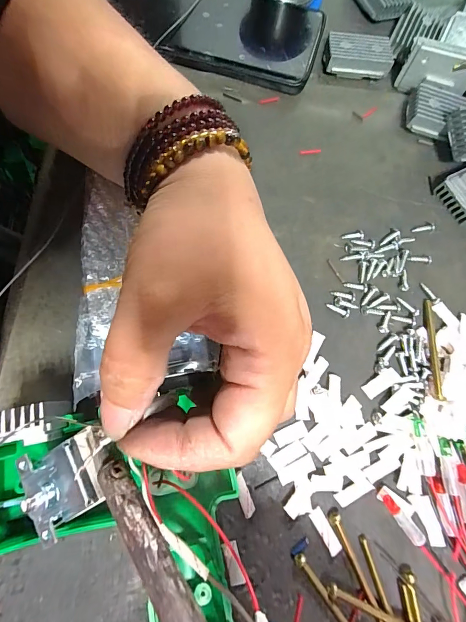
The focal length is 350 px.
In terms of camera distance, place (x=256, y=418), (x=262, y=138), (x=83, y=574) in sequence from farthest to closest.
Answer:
(x=262, y=138) → (x=83, y=574) → (x=256, y=418)

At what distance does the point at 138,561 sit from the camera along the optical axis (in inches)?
5.05

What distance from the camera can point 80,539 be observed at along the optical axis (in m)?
0.185

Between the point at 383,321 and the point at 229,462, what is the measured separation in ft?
0.457

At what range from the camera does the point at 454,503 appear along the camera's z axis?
0.205m

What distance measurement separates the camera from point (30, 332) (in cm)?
19.3

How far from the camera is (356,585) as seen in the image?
199mm

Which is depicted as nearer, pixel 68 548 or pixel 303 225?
pixel 68 548

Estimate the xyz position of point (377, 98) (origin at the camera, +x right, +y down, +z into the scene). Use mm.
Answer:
(106, -160, 245)

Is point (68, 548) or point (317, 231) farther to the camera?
point (317, 231)

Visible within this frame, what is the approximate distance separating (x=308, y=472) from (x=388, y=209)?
167mm

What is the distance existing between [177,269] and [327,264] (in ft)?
0.451

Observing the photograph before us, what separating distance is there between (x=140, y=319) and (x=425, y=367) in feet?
0.572

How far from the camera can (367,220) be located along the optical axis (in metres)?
0.229

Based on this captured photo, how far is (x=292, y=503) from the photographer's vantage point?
19.6 centimetres

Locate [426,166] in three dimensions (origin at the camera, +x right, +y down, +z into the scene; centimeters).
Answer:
(13.4, -10.4, 24.3)

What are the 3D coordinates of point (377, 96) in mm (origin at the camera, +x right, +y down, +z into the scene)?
(106, -162, 245)

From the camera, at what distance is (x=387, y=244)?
0.225 meters

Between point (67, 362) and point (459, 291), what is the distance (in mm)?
242

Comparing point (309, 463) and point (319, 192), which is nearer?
point (309, 463)

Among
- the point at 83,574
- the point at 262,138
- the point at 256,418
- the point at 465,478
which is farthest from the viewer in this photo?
the point at 262,138

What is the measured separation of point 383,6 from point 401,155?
0.404 ft

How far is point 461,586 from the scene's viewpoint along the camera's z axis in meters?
0.204
